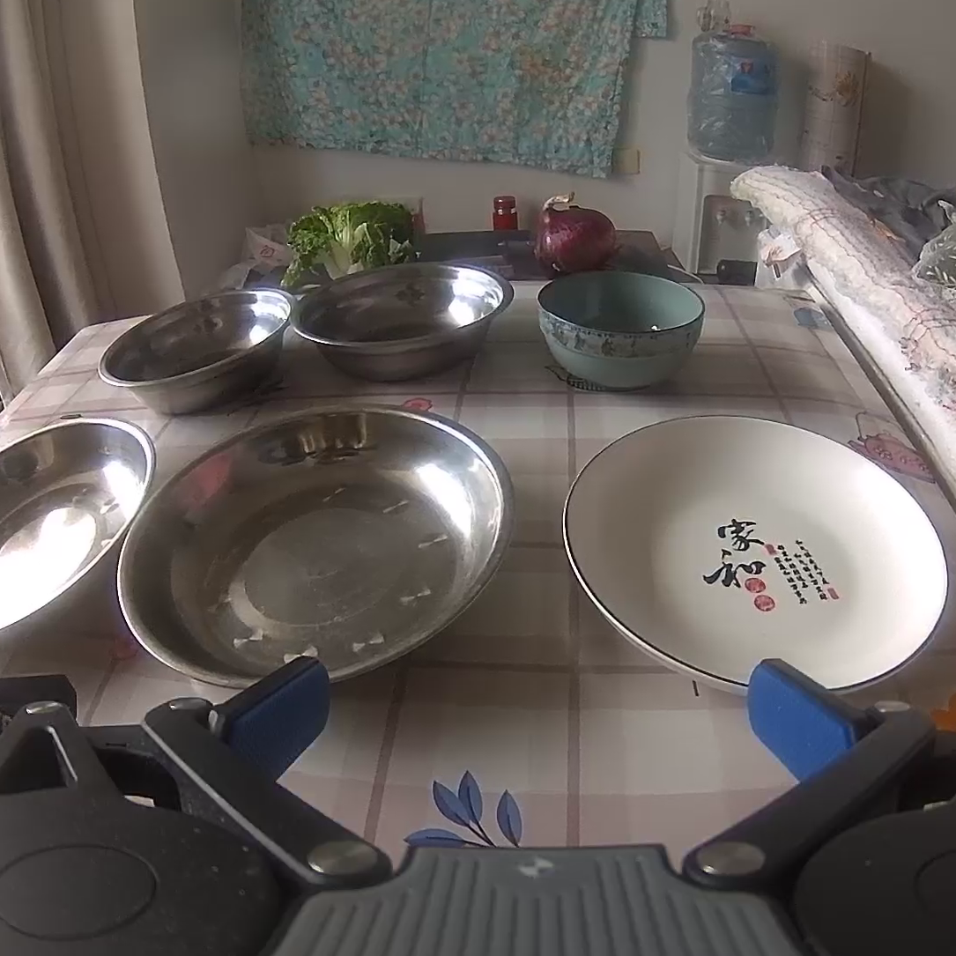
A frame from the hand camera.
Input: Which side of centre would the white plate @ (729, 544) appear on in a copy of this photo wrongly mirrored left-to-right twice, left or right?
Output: Right.
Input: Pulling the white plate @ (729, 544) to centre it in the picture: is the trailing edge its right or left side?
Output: Right.
